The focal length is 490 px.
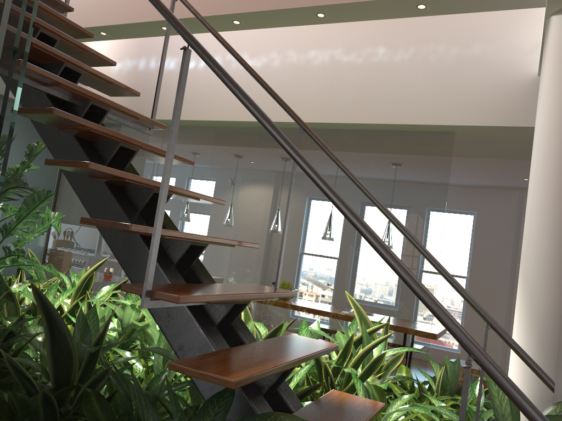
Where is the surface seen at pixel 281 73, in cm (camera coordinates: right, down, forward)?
(1, -102, 363)

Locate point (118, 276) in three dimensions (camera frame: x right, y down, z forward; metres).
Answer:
(-1.41, 0.57, 4.23)

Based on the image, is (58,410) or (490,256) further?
(490,256)

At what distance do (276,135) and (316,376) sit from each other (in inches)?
72.9

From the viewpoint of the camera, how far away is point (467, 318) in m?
7.22

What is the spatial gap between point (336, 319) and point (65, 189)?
2928 mm

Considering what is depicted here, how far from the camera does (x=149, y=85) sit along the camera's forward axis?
13.7 ft

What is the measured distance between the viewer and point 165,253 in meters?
1.69

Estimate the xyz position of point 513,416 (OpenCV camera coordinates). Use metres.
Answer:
(0.88, 0.79, 1.85)

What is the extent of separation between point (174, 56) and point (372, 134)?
6.08 ft

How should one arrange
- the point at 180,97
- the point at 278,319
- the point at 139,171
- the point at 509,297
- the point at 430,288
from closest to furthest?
the point at 180,97
the point at 430,288
the point at 278,319
the point at 139,171
the point at 509,297

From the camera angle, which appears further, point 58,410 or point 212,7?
point 212,7

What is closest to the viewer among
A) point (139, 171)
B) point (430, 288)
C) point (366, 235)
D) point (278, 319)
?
point (366, 235)

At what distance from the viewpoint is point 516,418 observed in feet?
6.09

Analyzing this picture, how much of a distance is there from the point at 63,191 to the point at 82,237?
53cm

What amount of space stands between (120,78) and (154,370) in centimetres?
295

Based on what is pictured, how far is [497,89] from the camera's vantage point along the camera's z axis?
2.96 metres

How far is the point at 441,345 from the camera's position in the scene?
7.40 m

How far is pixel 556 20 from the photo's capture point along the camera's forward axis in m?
2.17

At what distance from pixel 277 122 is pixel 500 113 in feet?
4.96

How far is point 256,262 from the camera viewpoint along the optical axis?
3.67 metres

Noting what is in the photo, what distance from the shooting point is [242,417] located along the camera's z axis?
1.40 m

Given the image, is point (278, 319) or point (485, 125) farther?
point (278, 319)
